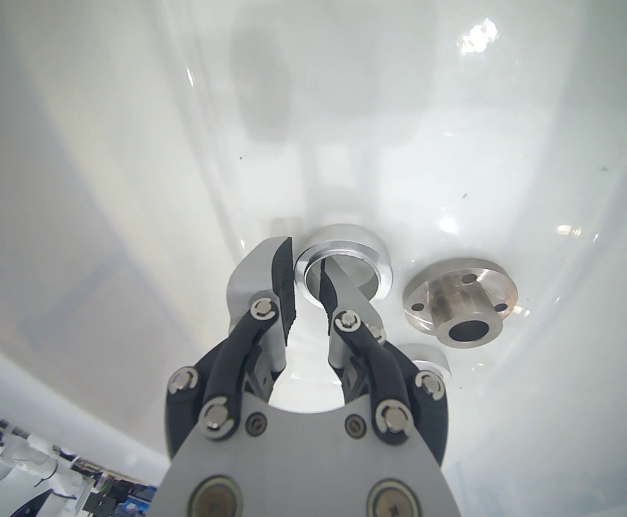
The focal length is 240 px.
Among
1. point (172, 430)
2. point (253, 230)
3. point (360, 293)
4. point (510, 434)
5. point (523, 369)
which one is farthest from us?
point (510, 434)

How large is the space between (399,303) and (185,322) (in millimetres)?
163

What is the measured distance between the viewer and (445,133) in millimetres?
84

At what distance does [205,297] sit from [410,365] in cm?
13.8

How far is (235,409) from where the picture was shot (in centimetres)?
6.0

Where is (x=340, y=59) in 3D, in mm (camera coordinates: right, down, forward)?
(12, -68, 75)

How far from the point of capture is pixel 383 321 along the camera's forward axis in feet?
0.498

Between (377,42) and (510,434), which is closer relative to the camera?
(377,42)

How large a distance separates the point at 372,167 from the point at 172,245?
0.396ft

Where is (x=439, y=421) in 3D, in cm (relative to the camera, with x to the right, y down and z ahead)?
(3.7, 4.5, 6.3)

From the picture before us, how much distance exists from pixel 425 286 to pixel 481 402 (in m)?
0.181

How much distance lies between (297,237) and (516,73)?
0.103 m

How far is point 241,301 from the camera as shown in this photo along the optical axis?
8.8 cm

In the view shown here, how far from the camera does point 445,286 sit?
11.5 centimetres

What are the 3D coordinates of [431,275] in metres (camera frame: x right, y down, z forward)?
(0.064, 0.007, 0.118)

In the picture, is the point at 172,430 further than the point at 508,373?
No

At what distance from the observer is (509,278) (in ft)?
0.355

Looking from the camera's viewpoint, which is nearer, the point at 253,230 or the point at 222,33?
the point at 222,33

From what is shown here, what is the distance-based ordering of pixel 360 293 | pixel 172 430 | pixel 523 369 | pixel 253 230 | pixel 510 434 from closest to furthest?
pixel 172 430 → pixel 360 293 → pixel 253 230 → pixel 523 369 → pixel 510 434

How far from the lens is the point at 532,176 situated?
0.087 meters

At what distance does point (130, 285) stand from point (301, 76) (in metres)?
0.160

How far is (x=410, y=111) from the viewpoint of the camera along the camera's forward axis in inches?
3.20

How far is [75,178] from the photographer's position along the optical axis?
117 mm
